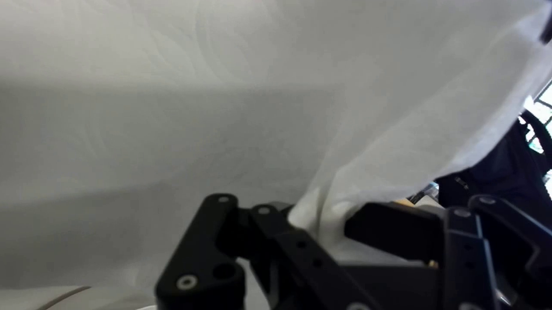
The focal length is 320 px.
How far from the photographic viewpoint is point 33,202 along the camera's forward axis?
18.8cm

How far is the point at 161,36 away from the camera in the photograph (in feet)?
0.565

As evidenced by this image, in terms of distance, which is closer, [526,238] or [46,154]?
[526,238]

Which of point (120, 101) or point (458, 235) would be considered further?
point (120, 101)

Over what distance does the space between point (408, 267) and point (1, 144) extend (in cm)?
19.7

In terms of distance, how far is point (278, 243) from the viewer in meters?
0.095

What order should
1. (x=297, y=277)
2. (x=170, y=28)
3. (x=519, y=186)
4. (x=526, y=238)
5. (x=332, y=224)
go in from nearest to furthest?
(x=297, y=277), (x=526, y=238), (x=332, y=224), (x=170, y=28), (x=519, y=186)

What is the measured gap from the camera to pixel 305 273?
8.1 centimetres

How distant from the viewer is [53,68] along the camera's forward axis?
0.155 meters

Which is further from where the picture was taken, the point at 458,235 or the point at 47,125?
the point at 47,125

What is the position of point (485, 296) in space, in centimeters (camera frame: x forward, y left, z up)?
(7.2, -4.8, -3.2)

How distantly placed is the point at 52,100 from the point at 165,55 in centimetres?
6.1

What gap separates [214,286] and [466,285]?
6.3cm

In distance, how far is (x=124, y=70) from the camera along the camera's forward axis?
17.2cm

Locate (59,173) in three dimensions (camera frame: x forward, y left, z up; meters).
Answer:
(0.187, 0.127, -0.011)

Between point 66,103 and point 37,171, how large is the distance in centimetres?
4.7

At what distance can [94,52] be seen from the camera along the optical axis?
161mm

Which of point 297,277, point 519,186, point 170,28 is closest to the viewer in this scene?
point 297,277

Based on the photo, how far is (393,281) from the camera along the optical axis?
9.0cm

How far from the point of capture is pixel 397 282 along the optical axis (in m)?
0.090

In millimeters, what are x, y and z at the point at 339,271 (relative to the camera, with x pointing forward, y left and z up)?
(81, -16, -30)

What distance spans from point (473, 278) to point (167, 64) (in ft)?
0.559
